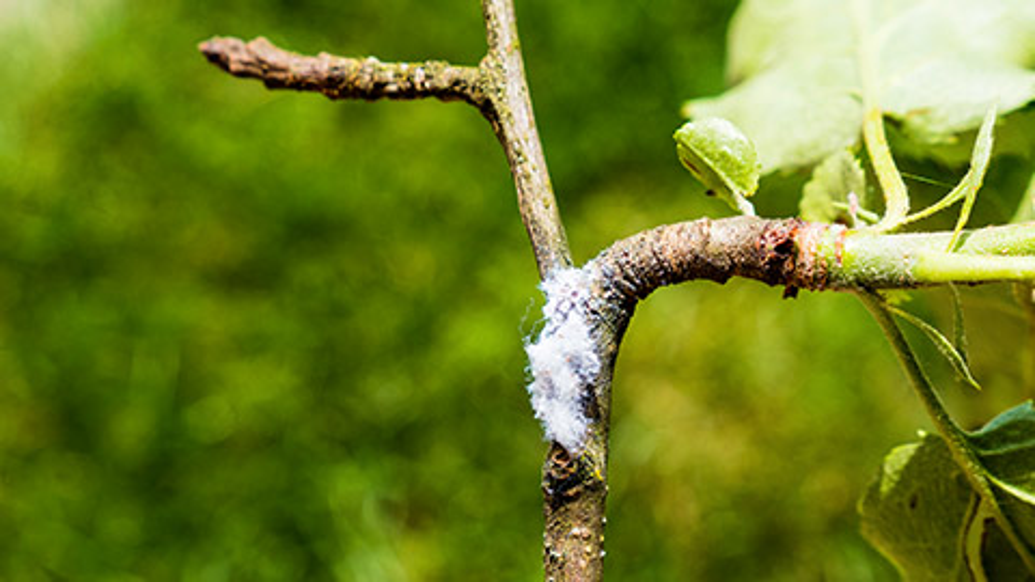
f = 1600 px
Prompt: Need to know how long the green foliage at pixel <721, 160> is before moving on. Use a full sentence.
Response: Along its longest axis, the green foliage at pixel <721, 160> measures 15 millimeters.

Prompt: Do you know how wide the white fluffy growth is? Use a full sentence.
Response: To grasp the white fluffy growth, the gripper must open about 9 millimeters.

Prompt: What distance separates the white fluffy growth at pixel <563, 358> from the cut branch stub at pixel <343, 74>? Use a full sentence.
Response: A straight line from the white fluffy growth at pixel <563, 358> to the cut branch stub at pixel <343, 74> would be 50 millimeters long.

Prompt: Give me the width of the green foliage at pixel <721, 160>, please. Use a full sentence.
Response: The width across the green foliage at pixel <721, 160> works out to 8 millimeters.

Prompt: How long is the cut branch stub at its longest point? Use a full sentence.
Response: The longest side of the cut branch stub is approximately 39 millimeters.

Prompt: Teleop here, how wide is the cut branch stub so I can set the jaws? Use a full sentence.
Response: The true width of the cut branch stub is 5 millimeters.

